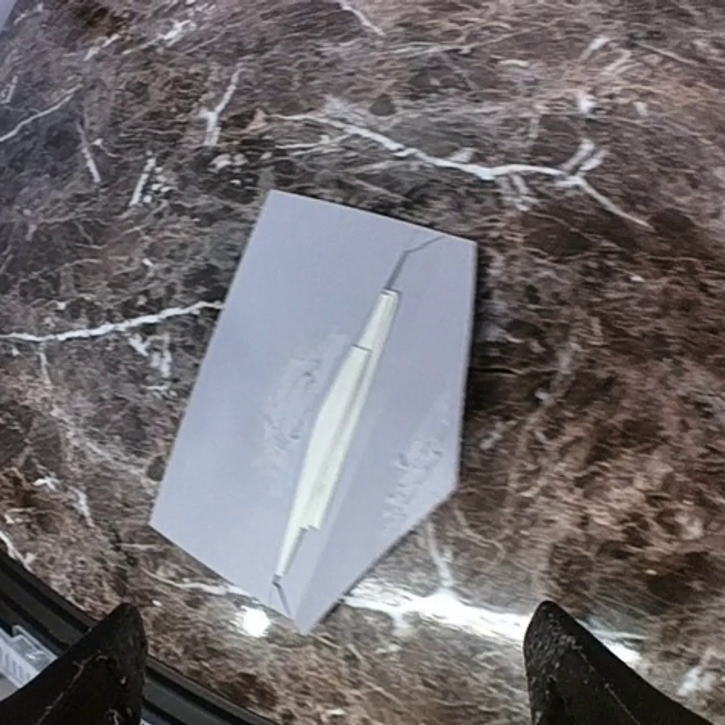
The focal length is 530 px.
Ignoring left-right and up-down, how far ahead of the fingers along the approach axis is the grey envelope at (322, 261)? 21.4 centimeters
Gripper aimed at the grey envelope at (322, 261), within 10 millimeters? nope
